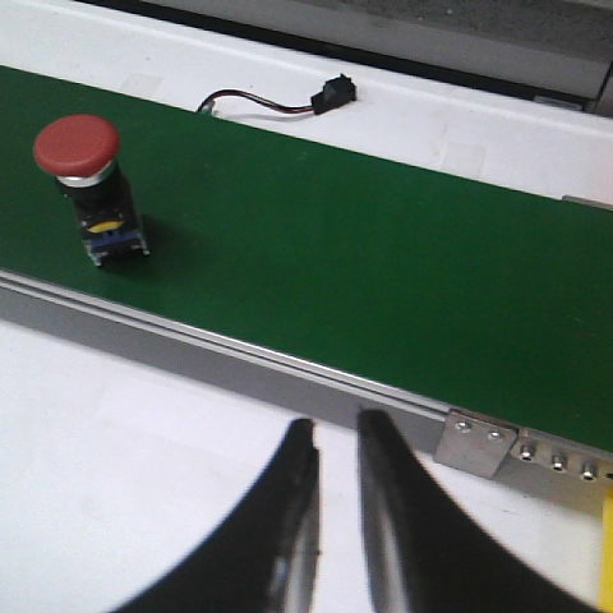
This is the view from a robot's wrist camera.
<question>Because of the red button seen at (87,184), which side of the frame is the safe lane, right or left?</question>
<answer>right</answer>
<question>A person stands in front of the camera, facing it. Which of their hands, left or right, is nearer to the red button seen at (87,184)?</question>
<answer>right</answer>
